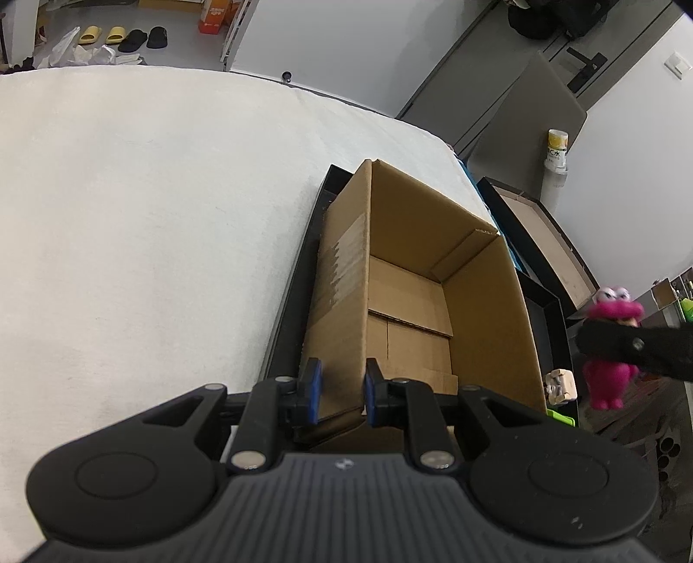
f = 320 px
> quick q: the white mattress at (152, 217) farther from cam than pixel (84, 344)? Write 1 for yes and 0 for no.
1
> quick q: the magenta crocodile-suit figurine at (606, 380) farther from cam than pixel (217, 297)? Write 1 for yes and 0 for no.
0
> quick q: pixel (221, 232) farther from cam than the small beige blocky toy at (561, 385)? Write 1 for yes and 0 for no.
0
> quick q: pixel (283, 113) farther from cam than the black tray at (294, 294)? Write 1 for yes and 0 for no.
1
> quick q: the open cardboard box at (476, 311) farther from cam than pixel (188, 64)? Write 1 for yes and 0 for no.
0
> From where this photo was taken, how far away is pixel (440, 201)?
~0.263m
